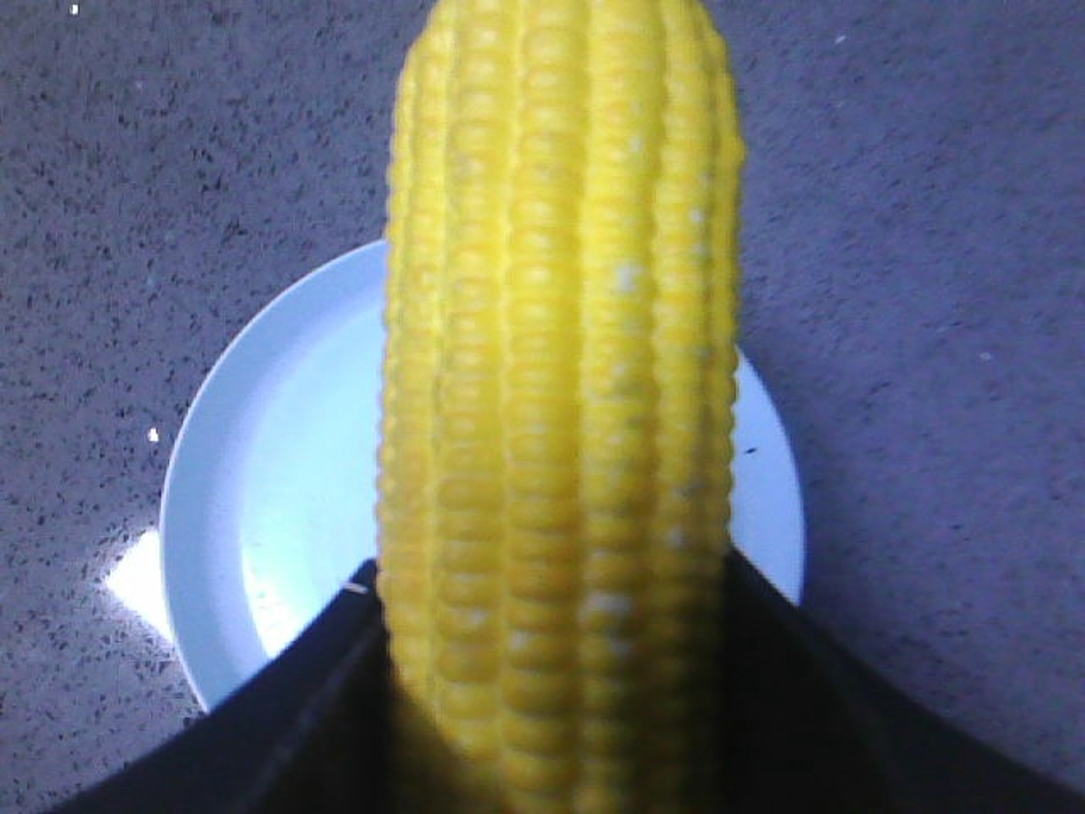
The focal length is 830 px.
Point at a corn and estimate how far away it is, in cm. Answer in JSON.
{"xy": [555, 484], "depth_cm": 8.6}
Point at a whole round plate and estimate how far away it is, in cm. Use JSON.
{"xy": [268, 496], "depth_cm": 25.9}
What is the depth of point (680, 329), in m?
0.091
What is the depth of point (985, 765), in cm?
6.5
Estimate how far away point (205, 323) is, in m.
0.282
